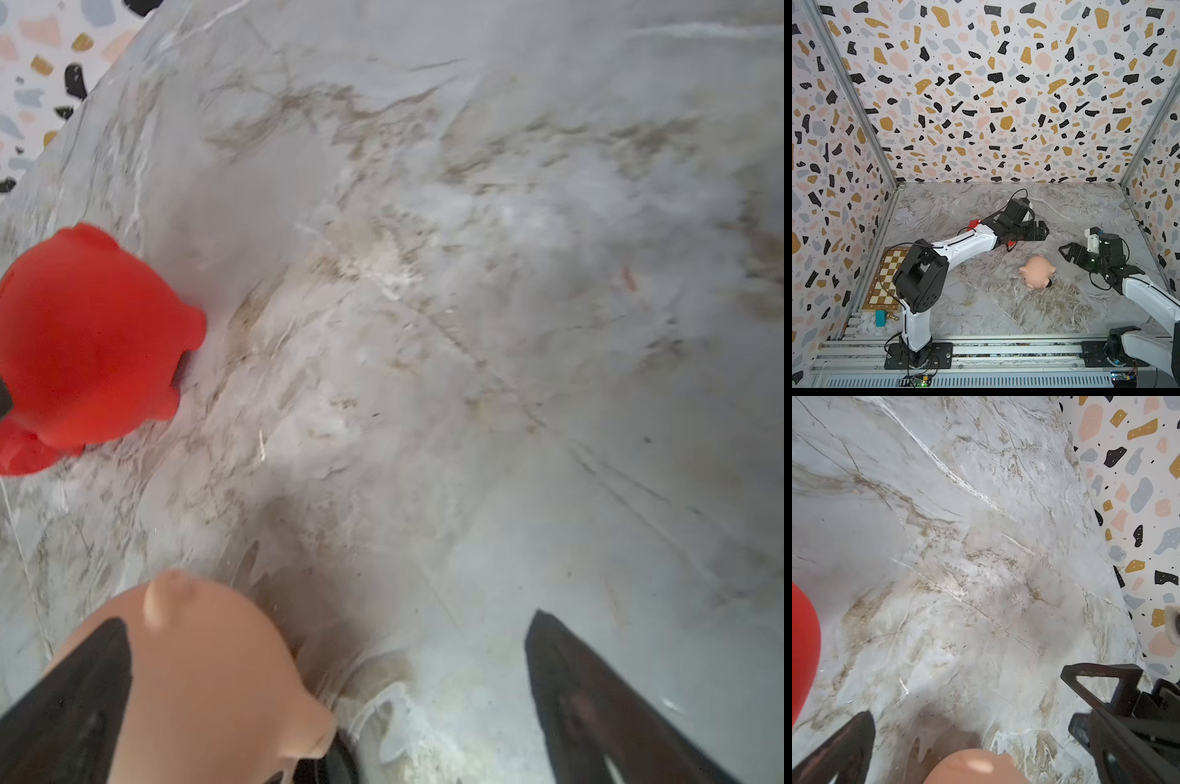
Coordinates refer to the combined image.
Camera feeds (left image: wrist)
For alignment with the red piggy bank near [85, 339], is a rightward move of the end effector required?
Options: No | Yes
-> No
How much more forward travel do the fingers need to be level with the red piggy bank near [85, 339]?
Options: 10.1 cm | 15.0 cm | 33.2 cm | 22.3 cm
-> 15.0 cm
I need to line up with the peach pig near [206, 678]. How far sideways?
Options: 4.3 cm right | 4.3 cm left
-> 4.3 cm left
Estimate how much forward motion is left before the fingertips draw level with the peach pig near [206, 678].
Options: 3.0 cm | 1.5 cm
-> 3.0 cm
